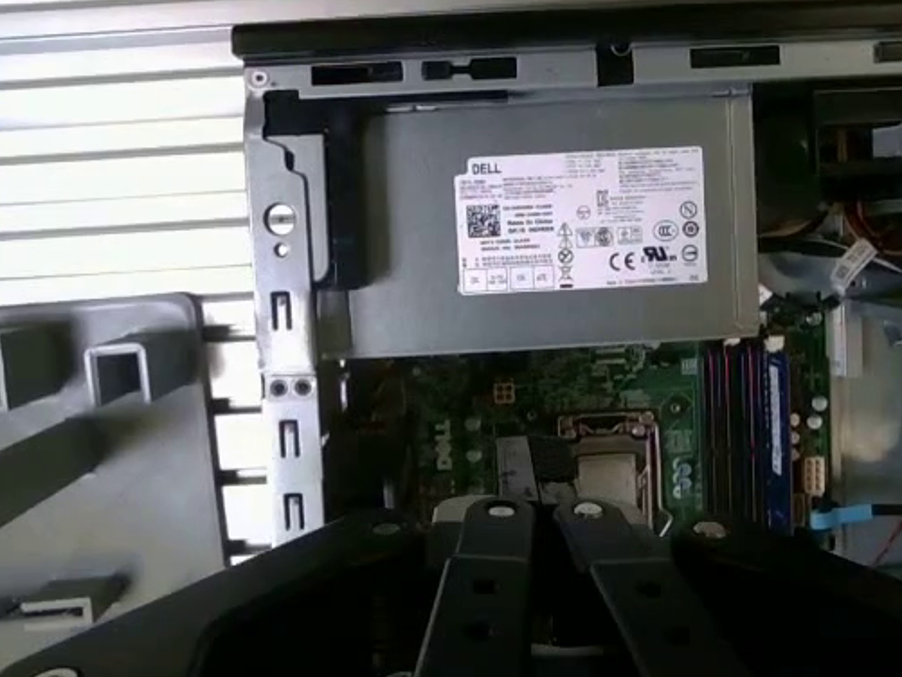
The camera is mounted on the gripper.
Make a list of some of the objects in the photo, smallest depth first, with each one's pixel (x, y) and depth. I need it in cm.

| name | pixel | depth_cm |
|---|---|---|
| blue RAM stick | [775, 447] | 35.2 |
| blue cable | [820, 521] | 35.5 |
| black cable | [814, 247] | 36.3 |
| green motherboard | [683, 431] | 37.2 |
| black cable | [818, 303] | 37.3 |

